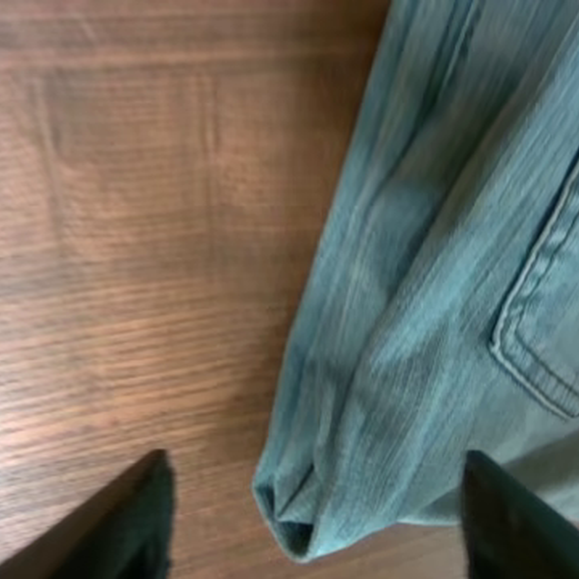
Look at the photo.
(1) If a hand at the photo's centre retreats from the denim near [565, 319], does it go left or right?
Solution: left
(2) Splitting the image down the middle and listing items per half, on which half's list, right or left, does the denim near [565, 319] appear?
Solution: right
